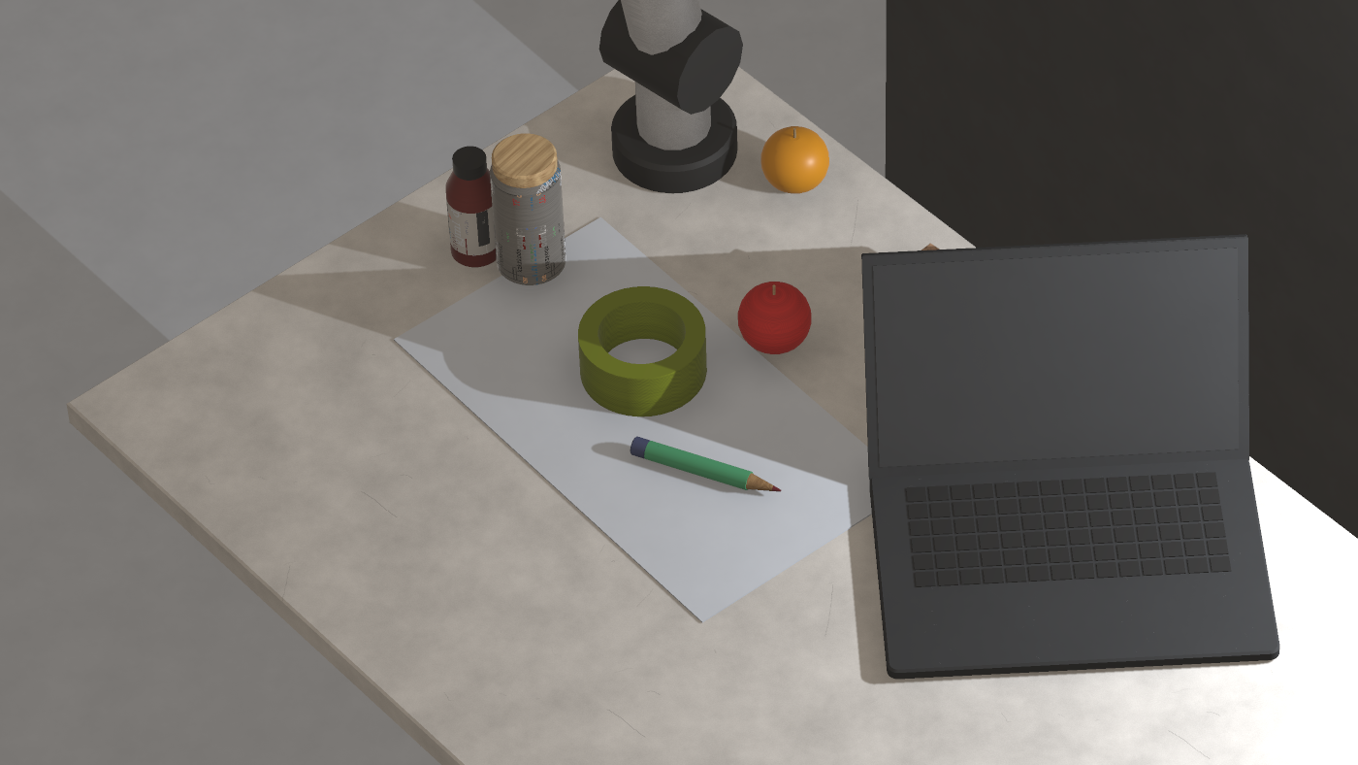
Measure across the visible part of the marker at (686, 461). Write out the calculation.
Physical size ≈ 13.5 cm
Opposite edges: (632, 445), (780, 490)
Apparent size = sqrt((780 - 632)^2 + (490 - 445)^2) = 155 px
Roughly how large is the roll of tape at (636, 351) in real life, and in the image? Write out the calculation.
Physical size ≈ 10.9 cm
Opposite edges: (579, 351), (705, 351)
Apparent size = 705 - 579 = 126 px
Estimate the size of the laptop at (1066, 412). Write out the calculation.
Physical size ≈ 36.0 cm
Opposite edges: (1058, 244), (1079, 669)
Apparent size = sqrt((1079 - 1058)^2 + (669 - 244)^2) = 426 px
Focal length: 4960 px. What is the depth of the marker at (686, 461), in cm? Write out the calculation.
Distance from the camera = focal length * physical size / apparent size = 4960 * 13.5 / 155 = 432.0 cm
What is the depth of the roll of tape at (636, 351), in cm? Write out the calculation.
Distance from the camera = focal length * physical size / apparent size = 4960 * 10.9 / 126 = 429.1 cm
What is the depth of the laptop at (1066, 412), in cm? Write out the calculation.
Distance from the camera = focal length * physical size / apparent size = 4960 * 36.0 / 426 = 419.2 cm
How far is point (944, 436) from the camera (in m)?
4.204
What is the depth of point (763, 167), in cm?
445.1
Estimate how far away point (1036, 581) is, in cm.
413.1
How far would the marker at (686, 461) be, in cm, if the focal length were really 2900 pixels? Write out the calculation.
Distance from the camera = focal length * physical size / apparent size = 2900 * 13.5 / 155 = 252.6 cm
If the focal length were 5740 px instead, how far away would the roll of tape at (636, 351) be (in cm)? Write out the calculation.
Distance from the camera = focal length * physical size / apparent size = 5740 * 10.9 / 126 = 496.6 cm
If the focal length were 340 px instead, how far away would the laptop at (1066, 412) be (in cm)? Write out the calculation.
Distance from the camera = focal length * physical size / apparent size = 340 * 36.0 / 426 = 28.7 cm
